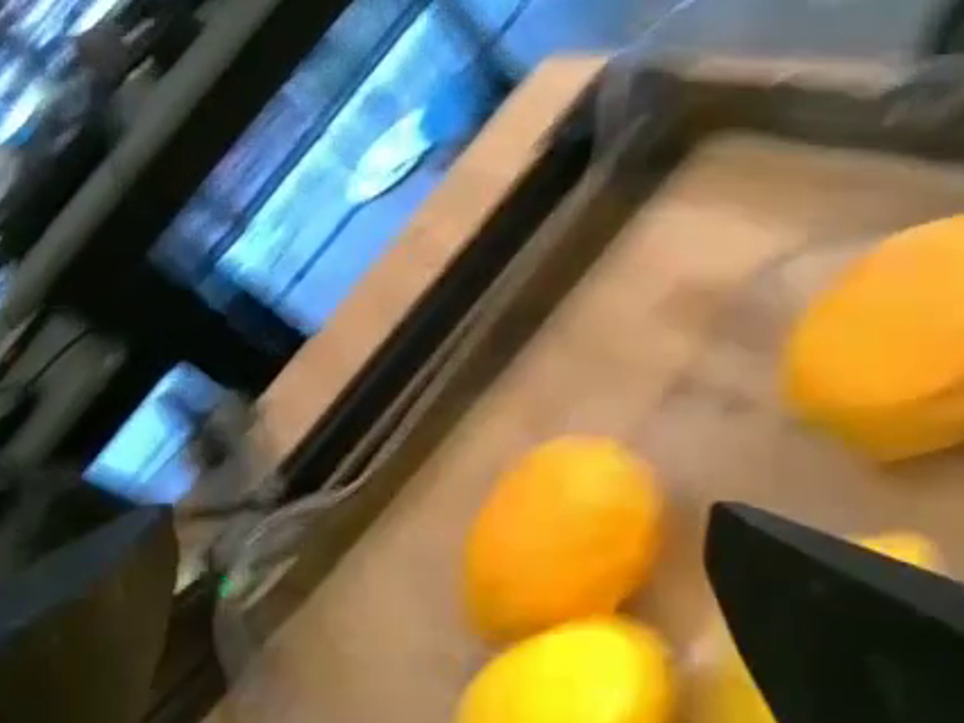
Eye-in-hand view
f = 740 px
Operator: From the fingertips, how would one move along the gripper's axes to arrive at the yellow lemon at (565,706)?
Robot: Right: 3.8 centimetres, down: 8.9 centimetres and forward: 6.1 centimetres
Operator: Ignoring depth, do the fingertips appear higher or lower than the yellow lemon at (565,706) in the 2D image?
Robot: Higher
